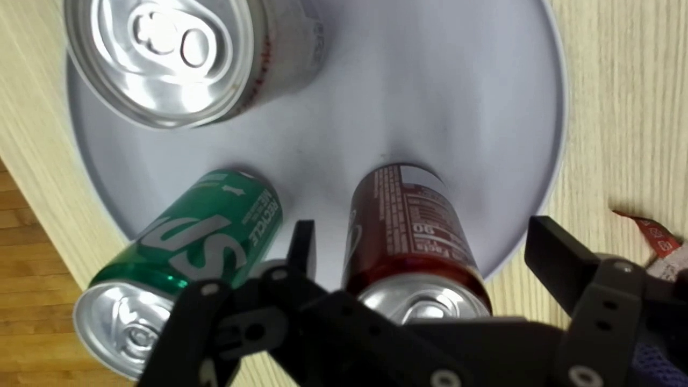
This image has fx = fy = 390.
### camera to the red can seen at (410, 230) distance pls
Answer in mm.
Approx. 155 mm

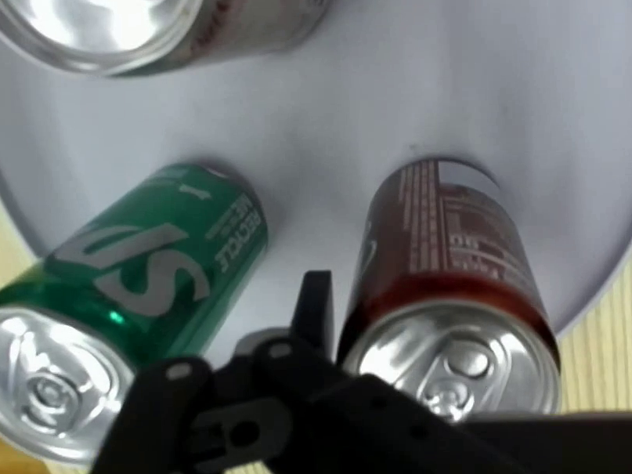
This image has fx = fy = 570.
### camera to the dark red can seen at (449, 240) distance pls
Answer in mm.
Approx. 156 mm

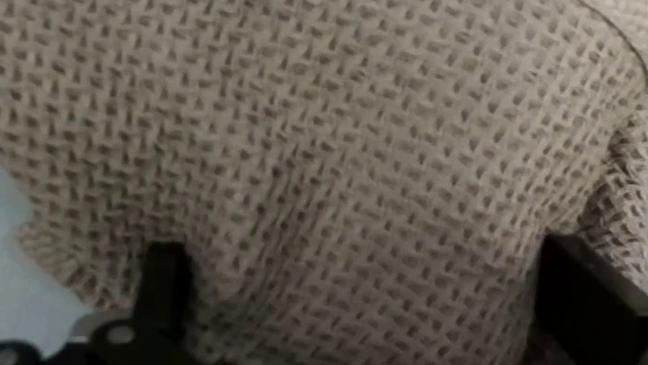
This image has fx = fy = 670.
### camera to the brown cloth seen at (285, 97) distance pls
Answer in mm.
Approx. 142 mm

